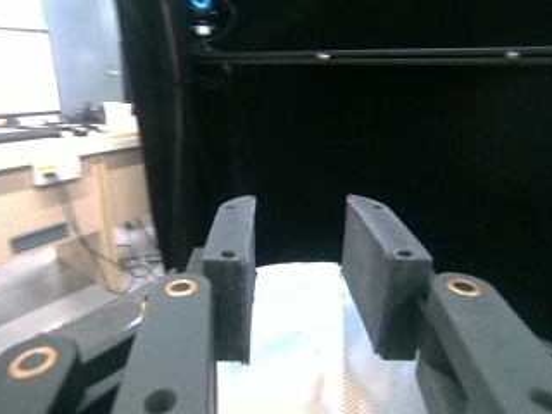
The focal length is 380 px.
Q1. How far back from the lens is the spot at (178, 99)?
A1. 4.6 ft

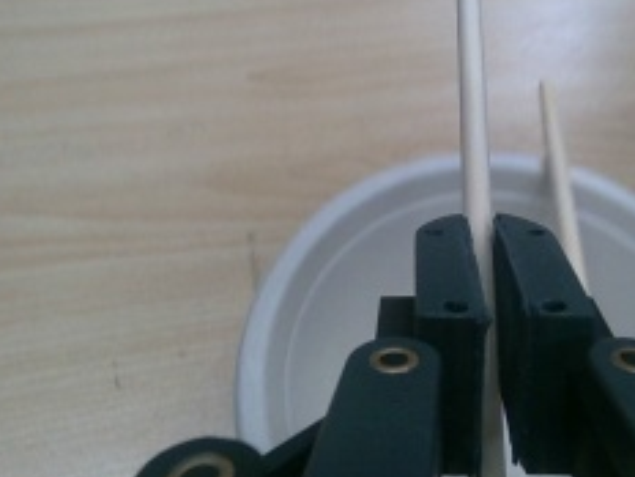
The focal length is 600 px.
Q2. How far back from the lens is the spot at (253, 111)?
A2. 0.8 ft

